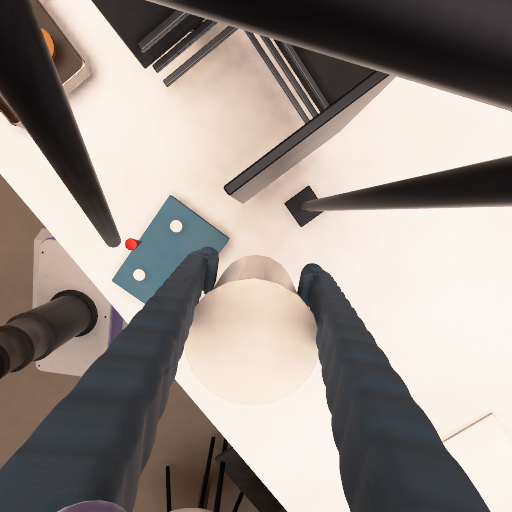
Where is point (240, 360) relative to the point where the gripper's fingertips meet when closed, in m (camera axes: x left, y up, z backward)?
(0.014, -0.053, 0.107)

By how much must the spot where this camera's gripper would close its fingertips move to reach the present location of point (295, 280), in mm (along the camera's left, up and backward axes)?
(-66, -19, -166)

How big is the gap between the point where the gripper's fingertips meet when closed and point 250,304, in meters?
0.11

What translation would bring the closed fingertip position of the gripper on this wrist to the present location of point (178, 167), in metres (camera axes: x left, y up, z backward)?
(0.130, 0.168, -0.136)

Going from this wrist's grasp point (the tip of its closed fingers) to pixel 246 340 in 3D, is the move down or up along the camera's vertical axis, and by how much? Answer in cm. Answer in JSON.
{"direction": "down", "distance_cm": 3.7}

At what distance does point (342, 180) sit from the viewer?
1.446ft

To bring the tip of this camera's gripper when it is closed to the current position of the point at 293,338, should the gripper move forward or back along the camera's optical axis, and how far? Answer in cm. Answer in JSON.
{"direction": "back", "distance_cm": 11.0}

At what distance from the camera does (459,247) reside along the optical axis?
0.46 m

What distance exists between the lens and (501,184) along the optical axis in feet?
0.26

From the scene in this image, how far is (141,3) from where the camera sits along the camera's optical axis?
0.27 metres

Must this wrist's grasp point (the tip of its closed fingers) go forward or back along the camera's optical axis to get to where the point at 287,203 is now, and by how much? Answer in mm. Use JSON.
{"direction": "forward", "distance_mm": 140}

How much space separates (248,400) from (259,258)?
0.458 ft

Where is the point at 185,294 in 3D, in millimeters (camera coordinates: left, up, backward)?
(42, -23, -159)

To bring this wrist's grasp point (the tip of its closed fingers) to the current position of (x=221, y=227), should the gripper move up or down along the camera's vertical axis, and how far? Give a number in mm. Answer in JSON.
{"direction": "up", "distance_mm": 72}

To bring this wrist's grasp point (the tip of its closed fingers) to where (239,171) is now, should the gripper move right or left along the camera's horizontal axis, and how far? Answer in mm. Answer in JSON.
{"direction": "left", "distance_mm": 30}

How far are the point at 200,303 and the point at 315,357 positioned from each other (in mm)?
92

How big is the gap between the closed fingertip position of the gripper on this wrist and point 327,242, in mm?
201

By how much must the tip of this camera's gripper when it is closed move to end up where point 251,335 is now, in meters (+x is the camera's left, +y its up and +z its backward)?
(0.006, -0.034, 0.110)

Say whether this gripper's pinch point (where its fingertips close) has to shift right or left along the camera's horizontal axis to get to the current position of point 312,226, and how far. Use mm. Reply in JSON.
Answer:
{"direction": "right", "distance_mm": 93}

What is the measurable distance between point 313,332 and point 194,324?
0.280 ft
